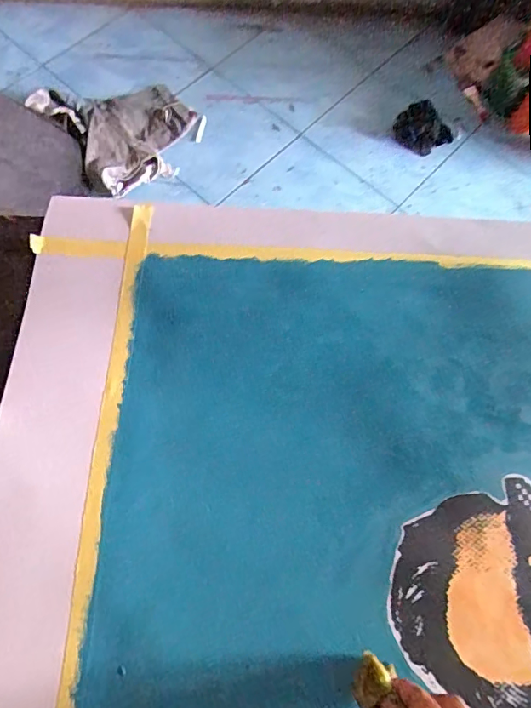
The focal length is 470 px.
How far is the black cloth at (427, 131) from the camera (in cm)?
153.2
